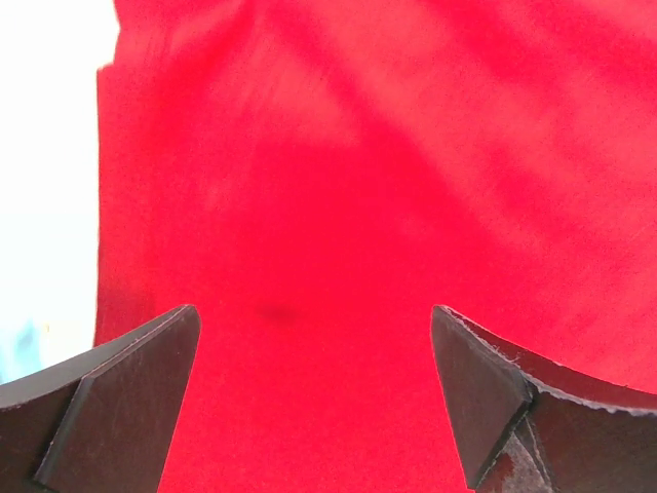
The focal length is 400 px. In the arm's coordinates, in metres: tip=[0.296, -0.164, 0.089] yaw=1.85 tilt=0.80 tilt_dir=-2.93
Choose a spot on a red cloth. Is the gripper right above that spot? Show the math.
Red cloth: pixel (326, 168)
Spot straight below the gripper: (309, 288)
Offset right in the image ~ 0.009 m
Offset up in the image ~ 0.065 m
Image right, in the arm's axes = (cos(yaw), sin(yaw)) = (cos(1.85), sin(1.85)) = (-0.276, 0.961)
Image up, in the arm's axes = (-sin(yaw), cos(yaw)) = (-0.961, -0.276)
Move = offset right * image right + offset up * image up = 0.009 * (-0.276, 0.961) + 0.065 * (-0.961, -0.276) = (-0.065, -0.009) m
Target = tip + move = (0.296, -0.164) + (-0.065, -0.009) = (0.231, -0.173) m
Length of the move = sqrt((-0.065)**2 + (-0.009)**2) = 0.066 m
Lined up (within 0.02 m)? 0.066 >= 0.02, so no
